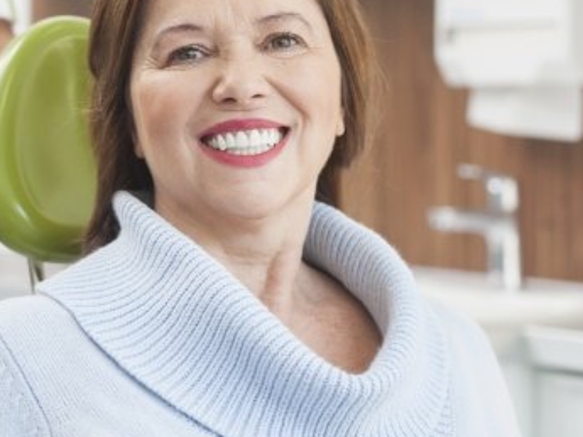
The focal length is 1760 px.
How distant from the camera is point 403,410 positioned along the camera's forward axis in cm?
131

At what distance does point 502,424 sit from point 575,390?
3.79 feet

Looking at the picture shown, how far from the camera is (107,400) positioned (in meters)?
1.21

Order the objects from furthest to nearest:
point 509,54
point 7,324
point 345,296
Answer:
point 509,54 > point 345,296 > point 7,324

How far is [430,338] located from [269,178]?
18cm

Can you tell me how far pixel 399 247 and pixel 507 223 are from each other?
334mm

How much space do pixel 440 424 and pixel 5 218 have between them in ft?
1.29

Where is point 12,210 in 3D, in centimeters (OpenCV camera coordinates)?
(-23, -1, 143)

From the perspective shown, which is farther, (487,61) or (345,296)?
(487,61)

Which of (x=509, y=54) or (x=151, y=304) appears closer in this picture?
(x=151, y=304)

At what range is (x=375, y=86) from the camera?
5.19ft

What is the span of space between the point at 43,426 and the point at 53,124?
1.22 feet

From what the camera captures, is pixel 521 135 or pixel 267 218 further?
pixel 521 135

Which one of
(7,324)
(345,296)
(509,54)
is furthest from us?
(509,54)

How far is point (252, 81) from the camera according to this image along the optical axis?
135 cm

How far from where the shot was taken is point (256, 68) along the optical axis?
1.36 metres

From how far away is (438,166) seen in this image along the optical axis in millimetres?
3244

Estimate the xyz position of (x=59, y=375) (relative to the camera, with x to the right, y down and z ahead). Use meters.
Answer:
(-0.16, 0.11, 1.21)

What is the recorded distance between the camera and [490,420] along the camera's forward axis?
4.62 feet

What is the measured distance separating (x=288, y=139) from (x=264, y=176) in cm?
4

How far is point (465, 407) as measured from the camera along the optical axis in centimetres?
137

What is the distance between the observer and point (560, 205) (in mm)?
3080

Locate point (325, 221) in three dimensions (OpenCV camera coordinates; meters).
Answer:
(0.03, 0.00, 1.50)
